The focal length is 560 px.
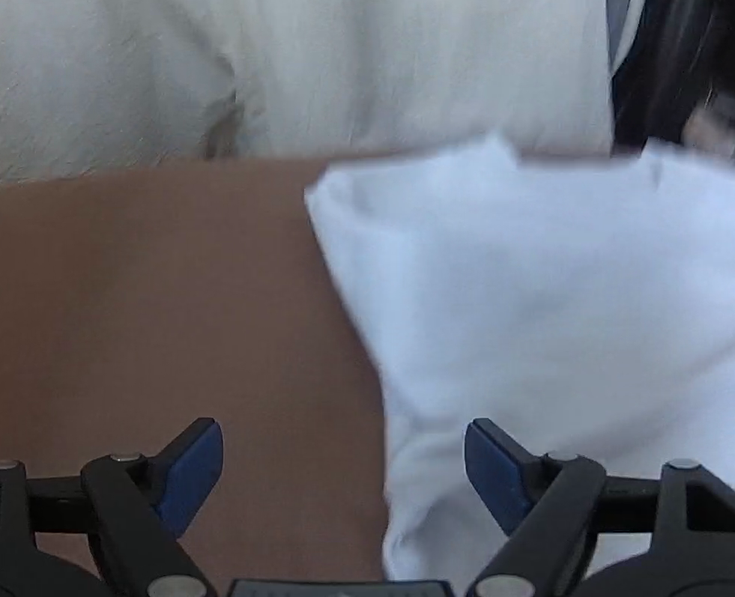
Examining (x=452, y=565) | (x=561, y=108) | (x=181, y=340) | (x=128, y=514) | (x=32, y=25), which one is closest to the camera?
(x=128, y=514)

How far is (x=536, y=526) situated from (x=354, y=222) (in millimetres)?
269

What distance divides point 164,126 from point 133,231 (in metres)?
0.256

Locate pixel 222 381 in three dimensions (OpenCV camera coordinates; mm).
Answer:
(-68, 39, 253)

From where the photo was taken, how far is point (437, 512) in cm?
20.9

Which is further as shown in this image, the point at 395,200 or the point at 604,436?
the point at 395,200

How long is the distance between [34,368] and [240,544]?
0.141 m

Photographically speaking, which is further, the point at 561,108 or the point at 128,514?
the point at 561,108

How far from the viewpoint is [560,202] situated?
39.2cm

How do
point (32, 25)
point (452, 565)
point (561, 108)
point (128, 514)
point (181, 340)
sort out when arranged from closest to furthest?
point (128, 514) < point (452, 565) < point (181, 340) < point (32, 25) < point (561, 108)

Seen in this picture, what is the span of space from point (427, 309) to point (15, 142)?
0.476 meters

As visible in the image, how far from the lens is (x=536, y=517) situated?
0.265ft

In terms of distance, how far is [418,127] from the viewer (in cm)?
59.4

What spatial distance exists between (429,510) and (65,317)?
21.0cm

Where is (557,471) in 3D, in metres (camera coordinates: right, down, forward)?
(0.038, 0.034, 0.103)

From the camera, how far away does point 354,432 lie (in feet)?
0.792

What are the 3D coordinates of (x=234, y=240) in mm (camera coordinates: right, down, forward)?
(-80, -36, 330)

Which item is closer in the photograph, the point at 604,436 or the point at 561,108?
the point at 604,436

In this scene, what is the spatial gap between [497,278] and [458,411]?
102mm

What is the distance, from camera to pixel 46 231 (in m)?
0.317

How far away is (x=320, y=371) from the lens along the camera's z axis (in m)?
0.266

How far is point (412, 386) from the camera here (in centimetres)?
25.3

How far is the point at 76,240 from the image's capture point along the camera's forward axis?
12.36 inches
